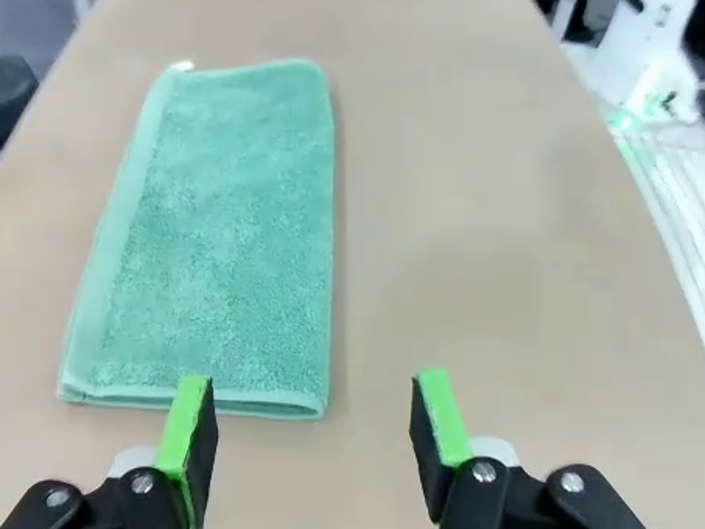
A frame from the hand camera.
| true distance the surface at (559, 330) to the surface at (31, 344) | 14.5 in. |
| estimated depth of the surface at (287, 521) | 11.4 in. |
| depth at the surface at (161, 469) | 4.1 in. |
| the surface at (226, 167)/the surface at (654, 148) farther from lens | The surface at (654, 148). |
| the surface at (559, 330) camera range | 15.3 in. |
